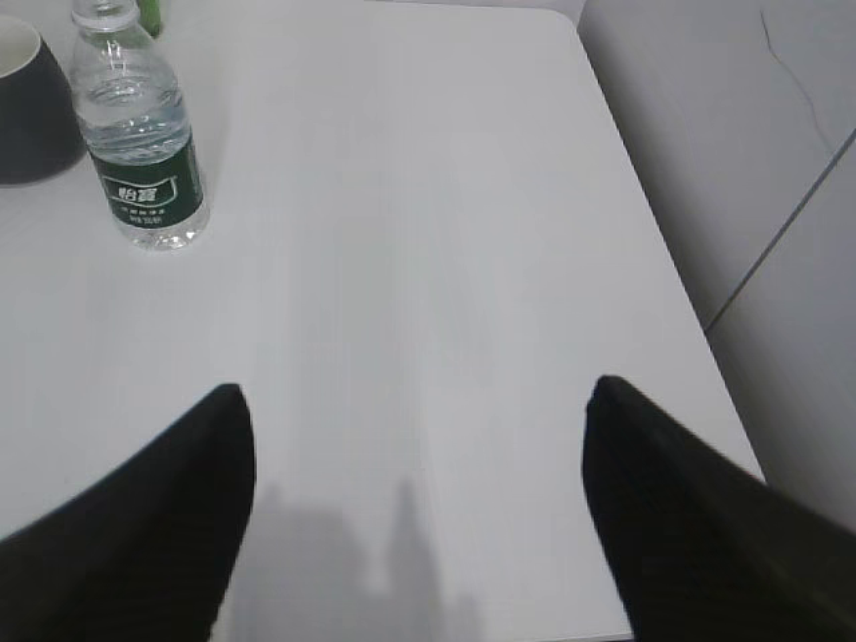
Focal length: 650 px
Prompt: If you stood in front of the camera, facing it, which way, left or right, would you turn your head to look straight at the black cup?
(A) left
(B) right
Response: B

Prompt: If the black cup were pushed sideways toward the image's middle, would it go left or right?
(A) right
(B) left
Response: A

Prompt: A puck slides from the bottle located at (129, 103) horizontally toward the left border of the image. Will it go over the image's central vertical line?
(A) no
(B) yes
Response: A

